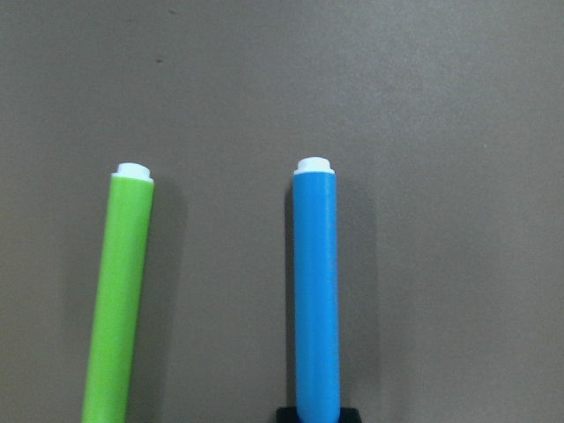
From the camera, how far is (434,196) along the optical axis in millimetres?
167

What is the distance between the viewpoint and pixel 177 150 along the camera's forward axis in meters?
0.170

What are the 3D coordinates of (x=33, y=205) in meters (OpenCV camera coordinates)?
(-0.104, -0.002, 0.170)

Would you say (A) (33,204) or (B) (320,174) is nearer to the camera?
(B) (320,174)

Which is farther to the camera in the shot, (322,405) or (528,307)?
(528,307)

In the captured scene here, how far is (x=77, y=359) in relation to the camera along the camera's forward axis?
0.165 metres

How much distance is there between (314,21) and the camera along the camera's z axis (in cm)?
17.4

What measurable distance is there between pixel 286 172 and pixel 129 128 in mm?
68

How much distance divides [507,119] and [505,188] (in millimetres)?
29

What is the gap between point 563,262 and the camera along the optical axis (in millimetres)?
164

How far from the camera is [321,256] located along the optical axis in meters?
0.141

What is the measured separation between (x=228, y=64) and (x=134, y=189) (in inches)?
2.60

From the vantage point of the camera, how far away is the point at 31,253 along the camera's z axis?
16.8 centimetres

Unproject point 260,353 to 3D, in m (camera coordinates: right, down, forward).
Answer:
(-0.009, 0.058, 0.163)

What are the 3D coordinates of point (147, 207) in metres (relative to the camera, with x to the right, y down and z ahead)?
(-0.053, -0.001, 0.159)

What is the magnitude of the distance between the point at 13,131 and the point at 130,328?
98 mm

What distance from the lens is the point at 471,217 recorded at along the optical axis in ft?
0.546

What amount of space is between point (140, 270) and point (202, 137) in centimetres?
6.0

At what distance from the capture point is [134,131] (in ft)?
0.560

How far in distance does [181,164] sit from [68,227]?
0.176ft
